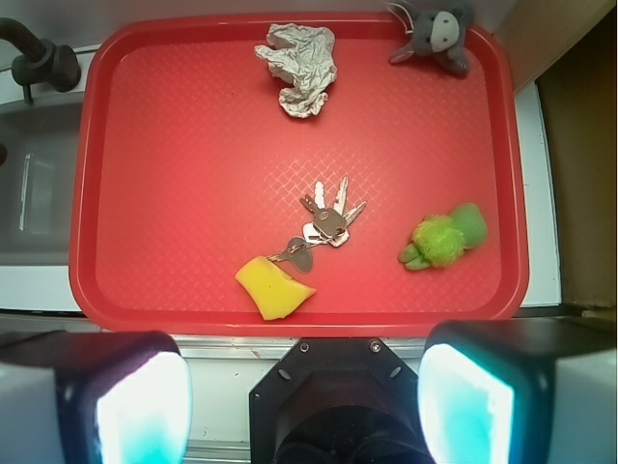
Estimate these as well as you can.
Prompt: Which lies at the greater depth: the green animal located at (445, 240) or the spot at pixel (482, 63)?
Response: spot at pixel (482, 63)

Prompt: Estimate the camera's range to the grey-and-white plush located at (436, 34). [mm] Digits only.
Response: 262

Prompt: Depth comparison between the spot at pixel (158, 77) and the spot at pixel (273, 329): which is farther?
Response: spot at pixel (158, 77)

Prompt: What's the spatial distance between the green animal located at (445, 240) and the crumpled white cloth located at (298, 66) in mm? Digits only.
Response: 192

